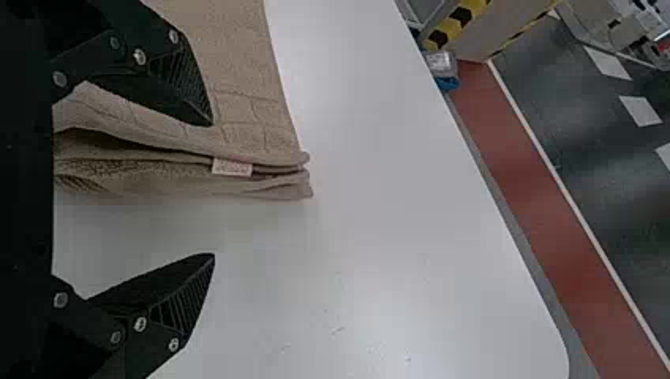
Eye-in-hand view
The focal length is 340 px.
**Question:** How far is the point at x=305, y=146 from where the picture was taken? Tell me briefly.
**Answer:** Maybe 29.8 centimeters.

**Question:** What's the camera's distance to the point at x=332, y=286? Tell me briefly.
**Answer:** About 25.1 centimeters from the camera.

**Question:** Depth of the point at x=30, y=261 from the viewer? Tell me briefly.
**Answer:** Around 9.1 centimeters.

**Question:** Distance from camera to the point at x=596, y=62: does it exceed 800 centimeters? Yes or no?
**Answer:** No

